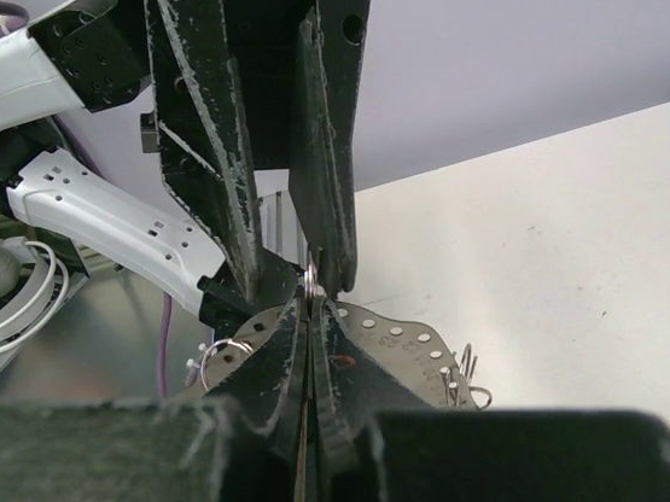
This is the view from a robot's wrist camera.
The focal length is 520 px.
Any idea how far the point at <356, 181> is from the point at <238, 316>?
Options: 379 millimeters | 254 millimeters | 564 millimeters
379 millimeters
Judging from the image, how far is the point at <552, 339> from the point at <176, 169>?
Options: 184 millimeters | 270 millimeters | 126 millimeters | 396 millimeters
396 millimeters
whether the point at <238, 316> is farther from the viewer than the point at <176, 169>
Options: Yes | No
Yes
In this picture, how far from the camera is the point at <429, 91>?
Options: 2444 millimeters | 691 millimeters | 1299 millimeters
691 millimeters
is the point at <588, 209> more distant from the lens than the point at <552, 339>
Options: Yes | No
Yes
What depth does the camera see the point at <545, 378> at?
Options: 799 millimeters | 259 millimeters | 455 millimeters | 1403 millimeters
455 millimeters
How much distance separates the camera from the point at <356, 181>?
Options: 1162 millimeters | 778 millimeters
778 millimeters
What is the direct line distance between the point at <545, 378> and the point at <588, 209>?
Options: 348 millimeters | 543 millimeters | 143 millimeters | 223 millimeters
223 millimeters
